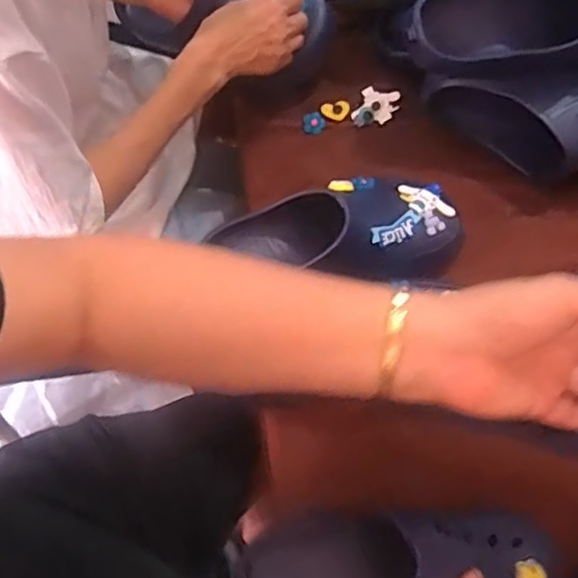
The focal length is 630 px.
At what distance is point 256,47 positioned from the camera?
1.976ft

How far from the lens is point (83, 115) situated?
2.039ft

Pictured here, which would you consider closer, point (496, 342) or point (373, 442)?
point (496, 342)

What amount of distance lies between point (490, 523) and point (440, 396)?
239 mm

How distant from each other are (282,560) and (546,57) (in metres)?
0.51

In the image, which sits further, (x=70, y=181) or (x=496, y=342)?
(x=70, y=181)

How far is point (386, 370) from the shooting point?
331 mm

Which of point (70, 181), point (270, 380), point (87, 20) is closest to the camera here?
point (270, 380)

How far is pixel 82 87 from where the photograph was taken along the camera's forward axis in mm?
609

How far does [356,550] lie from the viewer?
0.50 m

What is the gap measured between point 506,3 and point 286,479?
48.5cm

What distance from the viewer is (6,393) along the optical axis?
119.9cm

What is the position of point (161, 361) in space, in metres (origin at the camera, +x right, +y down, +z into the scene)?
(-0.072, 0.040, 0.355)

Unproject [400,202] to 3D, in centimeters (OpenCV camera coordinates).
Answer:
(11.1, -8.7, 63.0)

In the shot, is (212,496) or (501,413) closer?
(501,413)

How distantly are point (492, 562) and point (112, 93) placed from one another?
61.4 cm

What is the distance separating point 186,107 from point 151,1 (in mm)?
158

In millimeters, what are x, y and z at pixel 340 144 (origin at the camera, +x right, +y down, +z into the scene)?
(58, -165, 722)

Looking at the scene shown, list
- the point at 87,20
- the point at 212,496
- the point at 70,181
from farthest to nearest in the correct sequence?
the point at 212,496
the point at 87,20
the point at 70,181

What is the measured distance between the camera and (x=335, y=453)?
0.56 m

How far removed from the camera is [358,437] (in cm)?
55.7

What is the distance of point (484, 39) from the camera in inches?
24.14

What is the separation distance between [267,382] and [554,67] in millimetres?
458
